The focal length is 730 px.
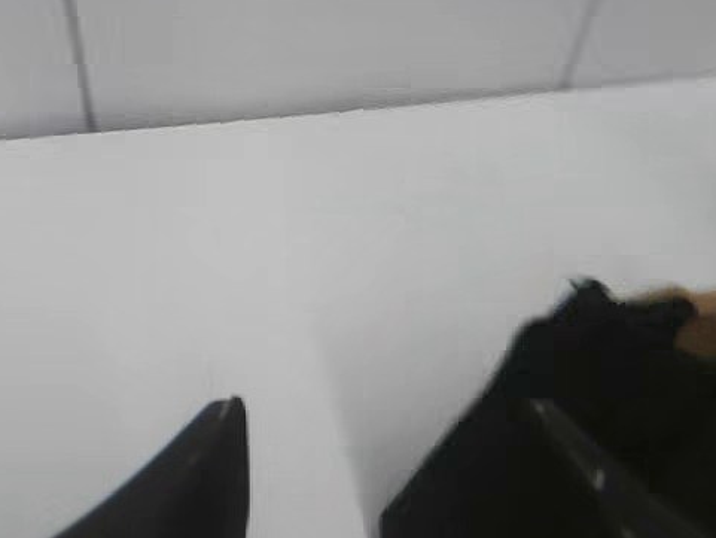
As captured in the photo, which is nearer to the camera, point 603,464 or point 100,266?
point 603,464

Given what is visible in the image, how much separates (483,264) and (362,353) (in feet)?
0.346

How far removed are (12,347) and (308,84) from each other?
27.2cm

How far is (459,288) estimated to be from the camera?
410 millimetres

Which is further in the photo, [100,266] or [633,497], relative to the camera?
[100,266]

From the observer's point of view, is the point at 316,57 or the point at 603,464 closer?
the point at 603,464

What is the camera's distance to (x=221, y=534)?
10.3 cm

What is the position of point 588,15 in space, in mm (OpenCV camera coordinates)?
(174, -191, 548)

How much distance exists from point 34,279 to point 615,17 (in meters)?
0.449

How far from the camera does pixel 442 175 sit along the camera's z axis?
1.574ft

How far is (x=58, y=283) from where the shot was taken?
0.365 m

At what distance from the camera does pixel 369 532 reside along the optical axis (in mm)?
300

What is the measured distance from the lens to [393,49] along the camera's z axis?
1.697 ft

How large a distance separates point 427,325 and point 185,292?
4.99 inches

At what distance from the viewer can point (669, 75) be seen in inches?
24.07

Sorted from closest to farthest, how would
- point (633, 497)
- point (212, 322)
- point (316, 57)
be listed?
1. point (633, 497)
2. point (212, 322)
3. point (316, 57)

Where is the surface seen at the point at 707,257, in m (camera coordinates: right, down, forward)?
(0.221, -0.008, 0.462)

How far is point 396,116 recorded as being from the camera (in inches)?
20.16

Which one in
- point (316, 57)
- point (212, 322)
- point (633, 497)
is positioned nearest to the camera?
point (633, 497)

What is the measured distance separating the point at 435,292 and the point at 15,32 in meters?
0.283

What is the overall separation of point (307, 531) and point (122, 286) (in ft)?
0.510

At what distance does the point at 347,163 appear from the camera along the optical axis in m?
0.467

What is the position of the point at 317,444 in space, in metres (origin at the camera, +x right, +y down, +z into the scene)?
(-0.018, 0.077, 0.324)
